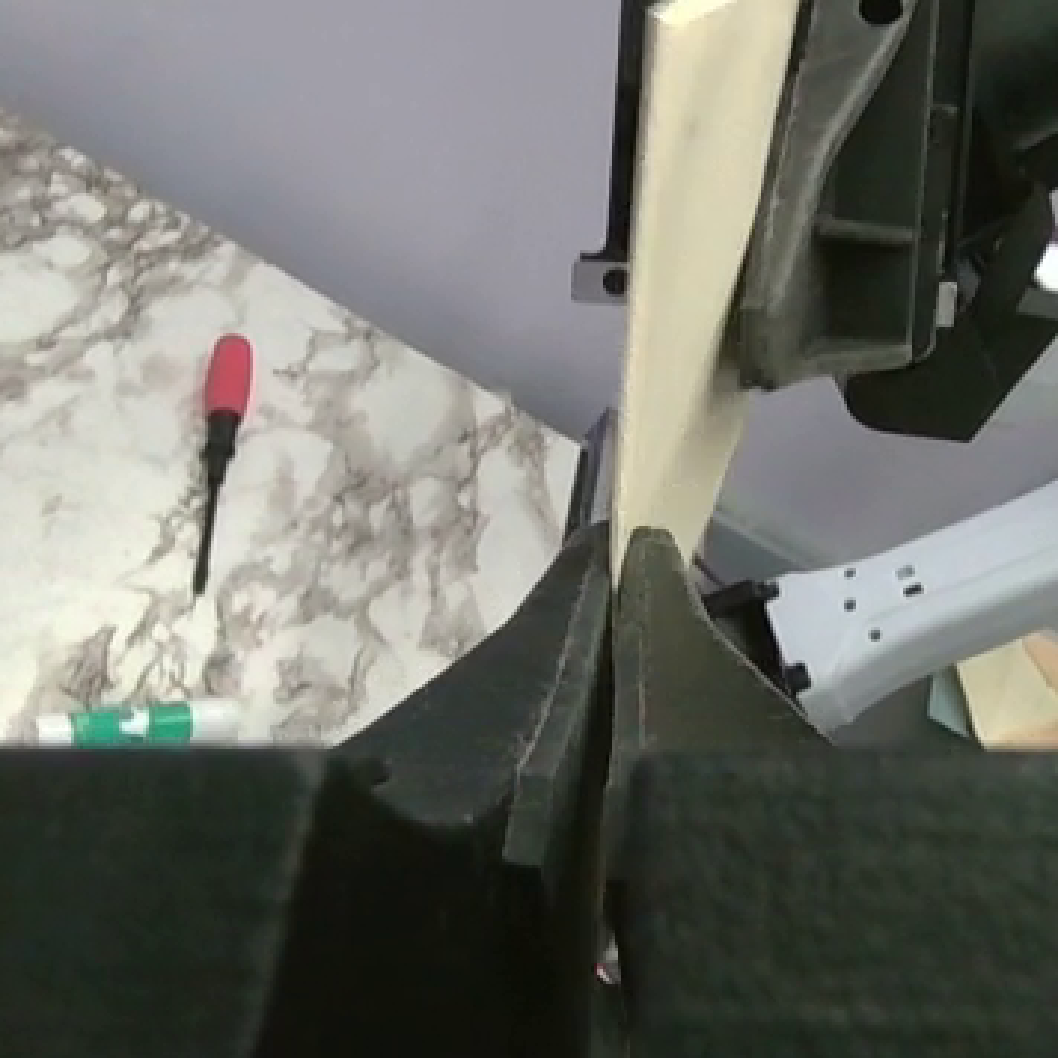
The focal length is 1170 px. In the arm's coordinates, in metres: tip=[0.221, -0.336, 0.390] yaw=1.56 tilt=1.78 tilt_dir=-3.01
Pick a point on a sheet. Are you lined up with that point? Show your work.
Sheet: pixel (696, 245)
Where the gripper would land, going straight down: (622, 554)
Offset right in the image: about -0.012 m, ignoring height (the point only appears right of the landing spot because of the viewpoint)
Offset up in the image: about 0.015 m
Image right, in the arm's axes = (cos(yaw), sin(yaw)) = (cos(1.56), sin(1.56)) = (0.011, 1.000)
Image up, in the arm's axes = (-sin(yaw), cos(yaw)) = (-1.000, 0.011)
Move = offset right * image right + offset up * image up = -0.012 * (0.011, 1.000) + 0.015 * (-1.000, 0.011) = (-0.015, -0.012) m
Goal = tip + move = (0.221, -0.336) + (-0.015, -0.012) = (0.206, -0.348) m
Length of the move = sqrt((-0.015)^2 + (-0.012)^2) = 0.019 m
Lined up (within 0.02 m)? 0.019 < 0.02, so yes
